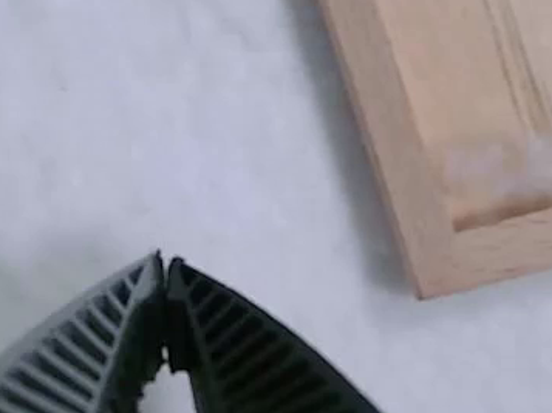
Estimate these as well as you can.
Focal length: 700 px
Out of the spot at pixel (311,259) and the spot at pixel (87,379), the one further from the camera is the spot at pixel (311,259).
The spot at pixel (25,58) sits 14.2 cm from the camera.
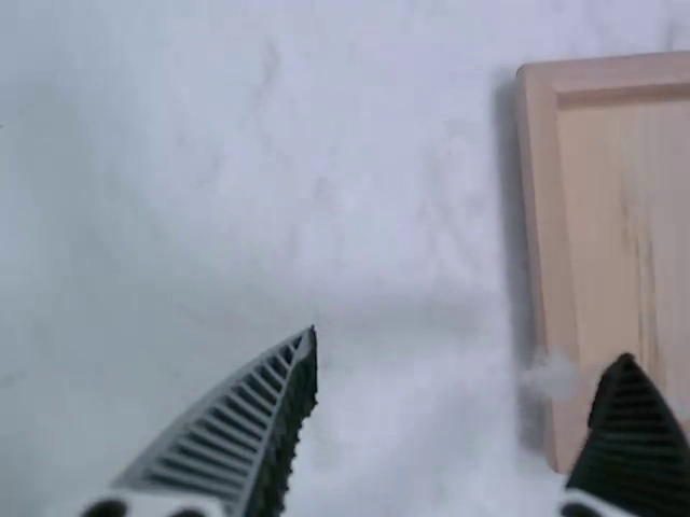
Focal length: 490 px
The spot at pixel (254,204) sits 14.9 cm from the camera.
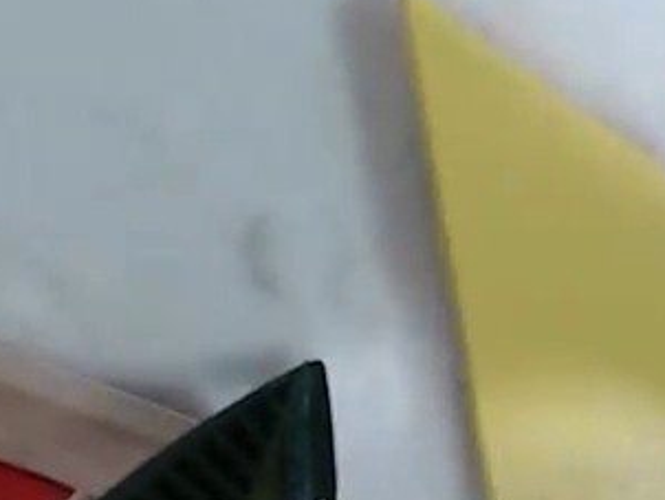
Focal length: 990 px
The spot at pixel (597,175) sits 11.4 cm from the camera.
